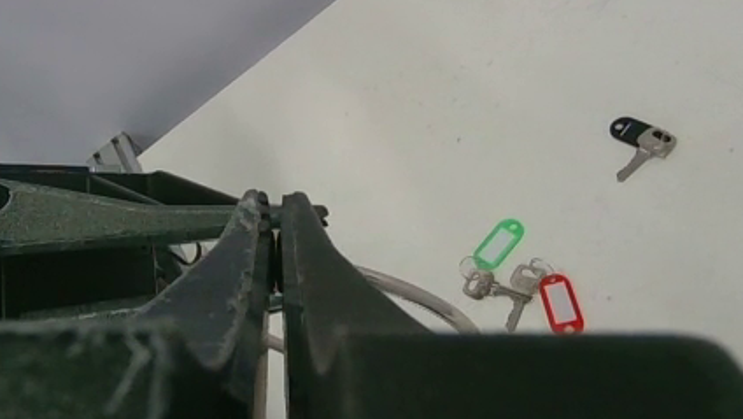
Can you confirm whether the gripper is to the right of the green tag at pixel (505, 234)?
no
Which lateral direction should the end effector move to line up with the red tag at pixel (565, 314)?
right
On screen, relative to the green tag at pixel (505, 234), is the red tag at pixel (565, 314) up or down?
down
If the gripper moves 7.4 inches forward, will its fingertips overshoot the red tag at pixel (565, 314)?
yes
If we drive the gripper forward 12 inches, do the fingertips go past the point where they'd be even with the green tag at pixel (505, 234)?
yes
